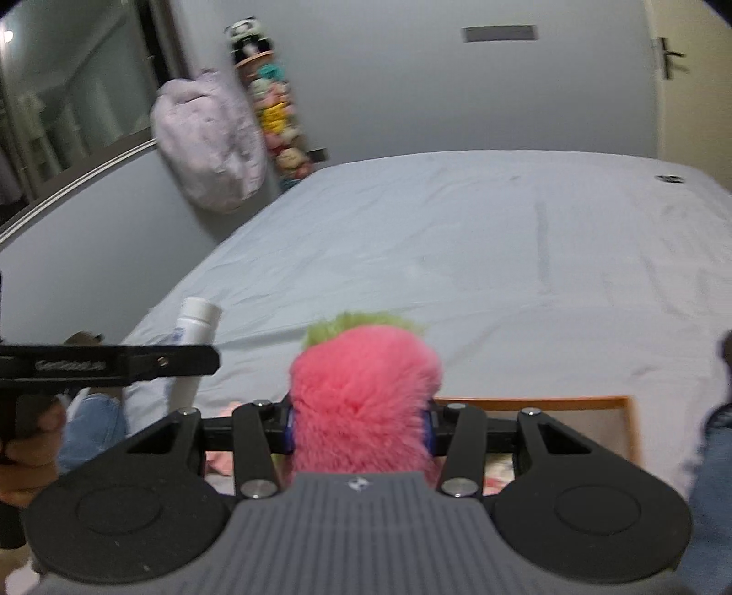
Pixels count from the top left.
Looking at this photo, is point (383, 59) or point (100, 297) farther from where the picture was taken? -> Point (383, 59) lies farther out.
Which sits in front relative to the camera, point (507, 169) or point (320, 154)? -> Point (507, 169), it seems.
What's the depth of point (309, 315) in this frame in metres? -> Point (309, 315) sits about 0.65 m away.
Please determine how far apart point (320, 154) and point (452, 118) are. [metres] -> I'd say 0.99 m.
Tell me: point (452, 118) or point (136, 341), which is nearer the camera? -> Looks like point (136, 341).
